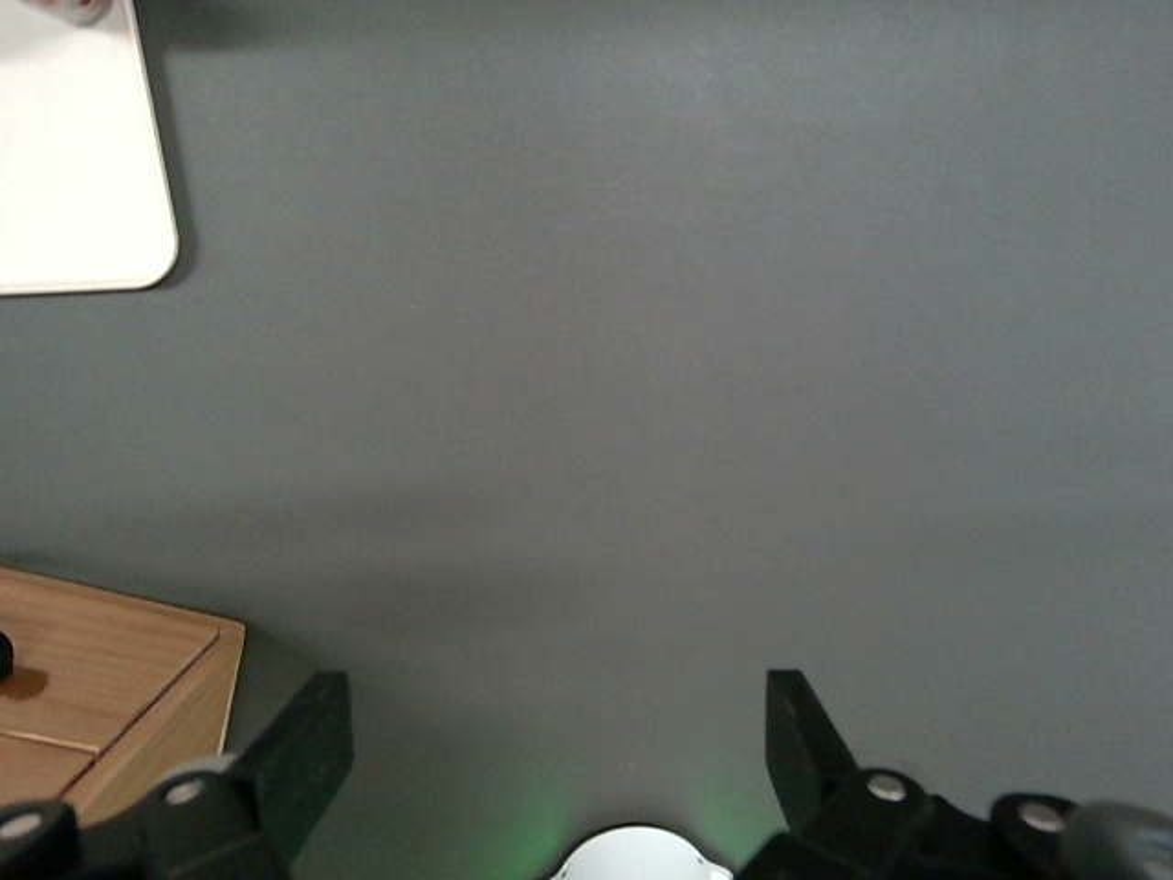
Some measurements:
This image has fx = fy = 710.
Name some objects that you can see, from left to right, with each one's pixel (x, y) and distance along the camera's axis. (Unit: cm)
white board: [85, 202], 47.2 cm
wooden drawer box: [105, 693], 45.4 cm

